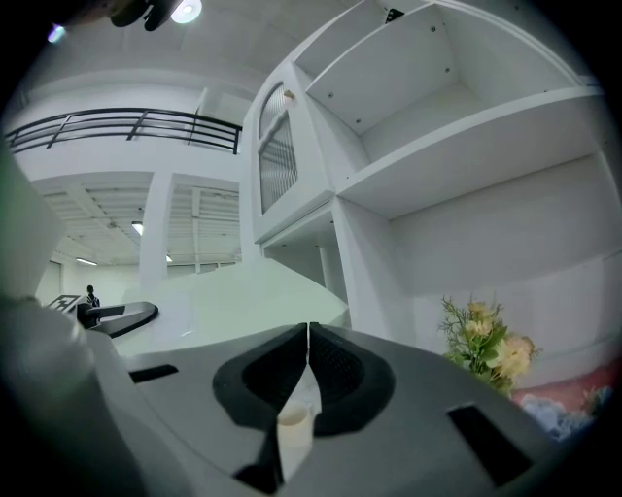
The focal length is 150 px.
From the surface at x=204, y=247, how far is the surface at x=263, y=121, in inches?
148 in
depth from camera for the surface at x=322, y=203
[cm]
23 cm
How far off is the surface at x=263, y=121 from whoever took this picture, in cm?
42 cm
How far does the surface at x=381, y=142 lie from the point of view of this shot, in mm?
364 mm
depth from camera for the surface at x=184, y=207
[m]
1.82 m
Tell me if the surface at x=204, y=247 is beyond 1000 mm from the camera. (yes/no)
yes
